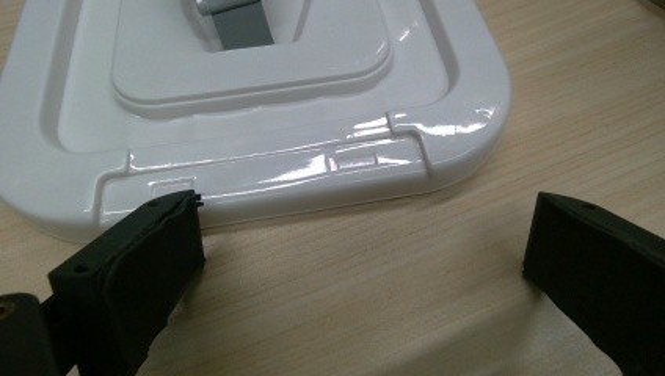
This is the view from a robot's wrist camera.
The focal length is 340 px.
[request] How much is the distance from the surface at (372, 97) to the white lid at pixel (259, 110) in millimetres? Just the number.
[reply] 39
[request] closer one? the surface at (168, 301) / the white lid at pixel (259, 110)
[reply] surface at (168, 301)
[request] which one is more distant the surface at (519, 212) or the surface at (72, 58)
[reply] surface at (72, 58)
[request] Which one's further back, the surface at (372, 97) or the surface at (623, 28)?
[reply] surface at (623, 28)
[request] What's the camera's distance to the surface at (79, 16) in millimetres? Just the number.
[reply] 135
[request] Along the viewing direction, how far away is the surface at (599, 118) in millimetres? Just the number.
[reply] 119
